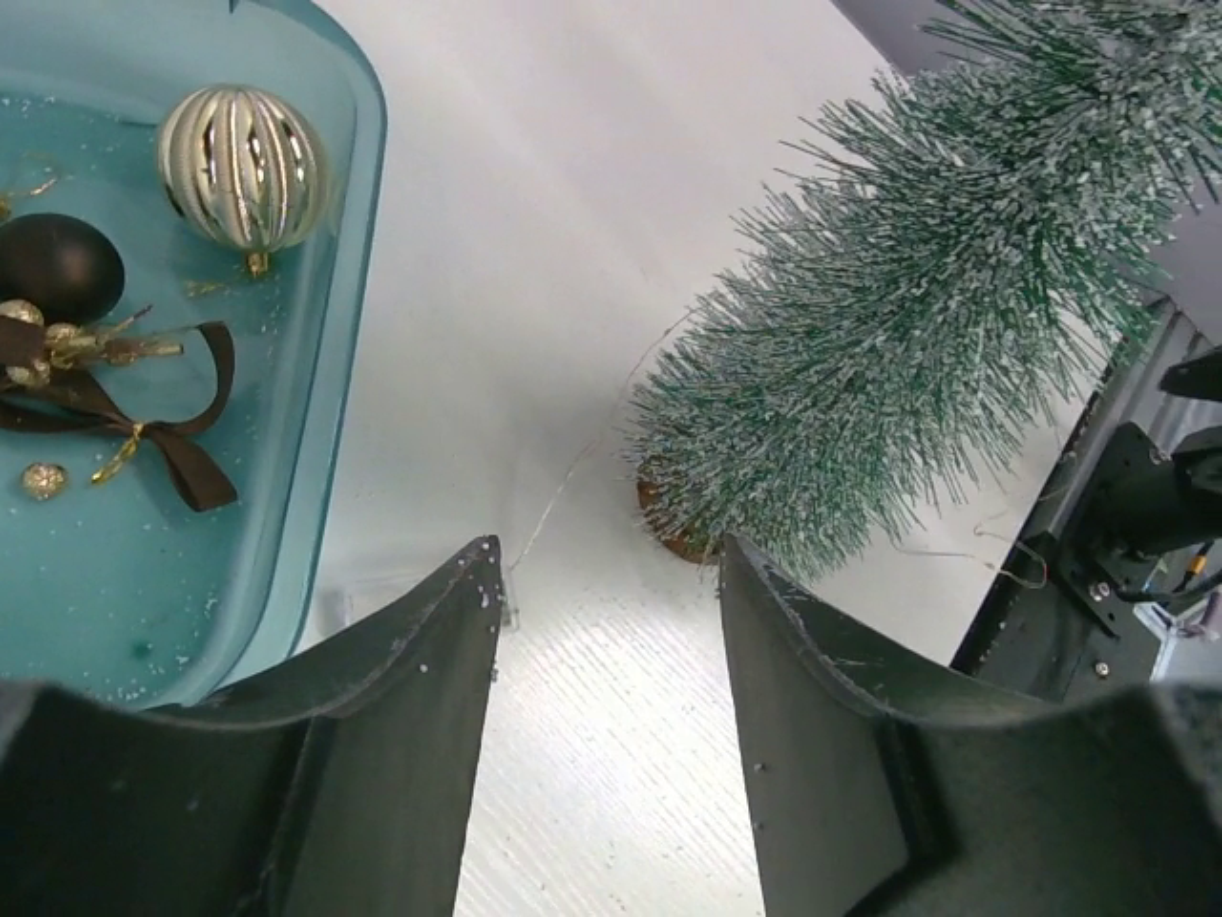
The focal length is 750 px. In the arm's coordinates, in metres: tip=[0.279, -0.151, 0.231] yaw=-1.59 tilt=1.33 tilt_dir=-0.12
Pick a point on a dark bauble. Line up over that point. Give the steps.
Dark bauble: pixel (62, 266)
Where the gripper would land: (432, 694)
Error right in the picture ≈ -0.174 m
Error up in the picture ≈ 0.156 m
Picture right, in the arm's axes = (cos(yaw), sin(yaw)) = (cos(-1.59), sin(-1.59)) = (-0.019, -1.000)
Picture up, in the arm's axes = (-sin(yaw), cos(yaw)) = (1.000, -0.019)
Move = error right × picture right + error up × picture up = -0.174 × (-0.019, -1.000) + 0.156 × (1.000, -0.019) = (0.159, 0.171) m
Target = tip + move = (0.279, -0.151) + (0.159, 0.171) = (0.438, 0.020) m
Length of the move = √(0.159² + 0.171²) = 0.233 m
Already lined up (within 0.02 m)? 0.233 ≥ 0.02, so no
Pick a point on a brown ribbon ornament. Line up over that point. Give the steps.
Brown ribbon ornament: pixel (86, 409)
Where the gripper would land: (432, 694)
Error right in the picture ≈ -0.157 m
Error up in the picture ≈ 0.104 m
Picture right, in the arm's axes = (cos(yaw), sin(yaw)) = (cos(-1.59), sin(-1.59)) = (-0.019, -1.000)
Picture up, in the arm's axes = (-sin(yaw), cos(yaw)) = (1.000, -0.019)
Move = error right × picture right + error up × picture up = -0.157 × (-0.019, -1.000) + 0.104 × (1.000, -0.019) = (0.107, 0.155) m
Target = tip + move = (0.279, -0.151) + (0.107, 0.155) = (0.386, 0.004) m
Length of the move = √(0.107² + 0.155²) = 0.188 m
Already lined up (within 0.02 m)? 0.188 ≥ 0.02, so no
